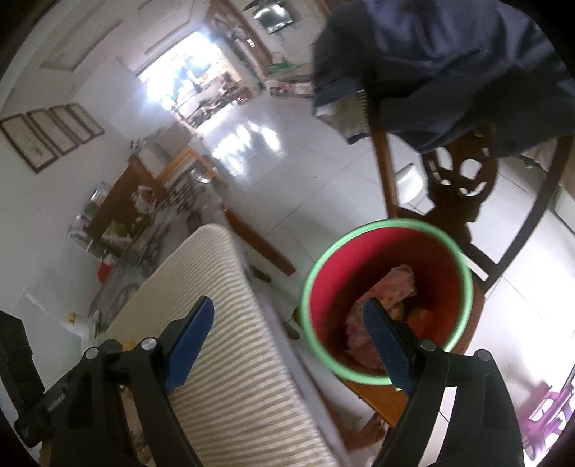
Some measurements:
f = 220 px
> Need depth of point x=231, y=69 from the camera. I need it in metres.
Roughly 3.623 m.
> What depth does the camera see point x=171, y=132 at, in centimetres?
Roughly 276.8 cm.
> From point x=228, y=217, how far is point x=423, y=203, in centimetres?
Roughly 97.1 cm.
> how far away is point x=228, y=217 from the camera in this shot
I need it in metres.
Roughly 0.784 m.
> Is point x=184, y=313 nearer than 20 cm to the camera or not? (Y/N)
N.
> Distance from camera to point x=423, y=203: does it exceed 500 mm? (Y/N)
Y.
